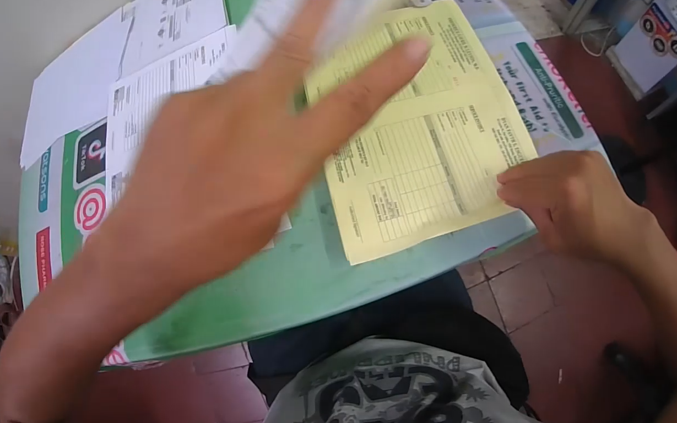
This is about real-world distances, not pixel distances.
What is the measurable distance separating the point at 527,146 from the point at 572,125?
0.339 ft

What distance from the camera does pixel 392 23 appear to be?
1.196ft

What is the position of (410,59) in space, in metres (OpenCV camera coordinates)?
(0.031, -0.065, 0.133)

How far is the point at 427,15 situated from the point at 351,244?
29.3 centimetres

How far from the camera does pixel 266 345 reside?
493 millimetres

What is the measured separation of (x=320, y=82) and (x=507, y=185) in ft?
0.73

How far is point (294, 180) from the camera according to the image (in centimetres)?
11.6

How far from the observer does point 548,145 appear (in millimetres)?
327

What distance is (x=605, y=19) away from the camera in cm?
102.1

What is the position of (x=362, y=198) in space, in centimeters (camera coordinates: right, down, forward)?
(2.3, -1.2, 31.8)

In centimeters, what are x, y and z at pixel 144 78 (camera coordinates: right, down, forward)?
(-27.0, -17.3, 38.3)

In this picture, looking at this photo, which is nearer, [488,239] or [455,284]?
[488,239]

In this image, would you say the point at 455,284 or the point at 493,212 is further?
the point at 455,284

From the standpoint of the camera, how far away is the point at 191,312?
328 mm

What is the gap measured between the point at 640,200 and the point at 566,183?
130.8cm

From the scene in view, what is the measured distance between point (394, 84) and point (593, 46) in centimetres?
163.2

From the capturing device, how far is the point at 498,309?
952 mm

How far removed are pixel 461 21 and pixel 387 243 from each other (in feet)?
0.93

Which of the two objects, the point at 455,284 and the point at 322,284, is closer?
the point at 322,284

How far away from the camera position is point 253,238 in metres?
0.13

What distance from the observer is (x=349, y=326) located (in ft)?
1.51
